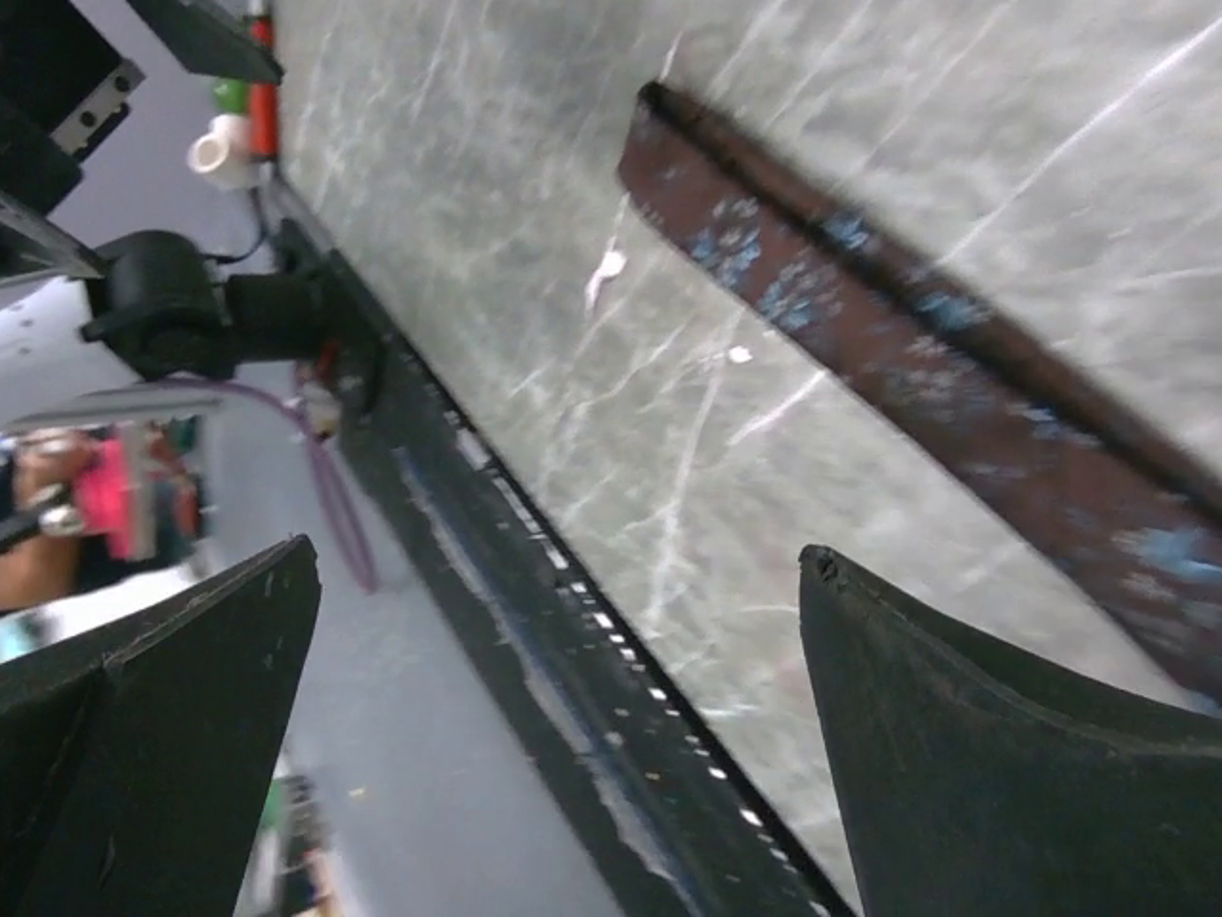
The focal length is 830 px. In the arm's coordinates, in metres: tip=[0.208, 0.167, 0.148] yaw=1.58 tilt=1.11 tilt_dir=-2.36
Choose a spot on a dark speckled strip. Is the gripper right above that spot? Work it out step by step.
Dark speckled strip: at (1221, 587)
Spot straight below the gripper: (942, 478)
Error right in the picture ≈ 0.064 m
Error up in the picture ≈ -0.013 m
Picture right, in the arm's axes = (cos(yaw), sin(yaw)) = (cos(1.58), sin(1.58)) = (-0.009, 1.000)
Picture up, in the arm's axes = (-sin(yaw), cos(yaw)) = (-1.000, -0.009)
Move = error right × picture right + error up × picture up = 0.064 × (-0.009, 1.000) + (-0.013) × (-1.000, -0.009) = (0.012, 0.064) m
New position = tip + move = (0.208, 0.167) + (0.012, 0.064) = (0.220, 0.231) m
Length of the move = √(0.012² + 0.064²) = 0.065 m
Lined up (within 0.02 m)? 0.065 ≥ 0.02, so no
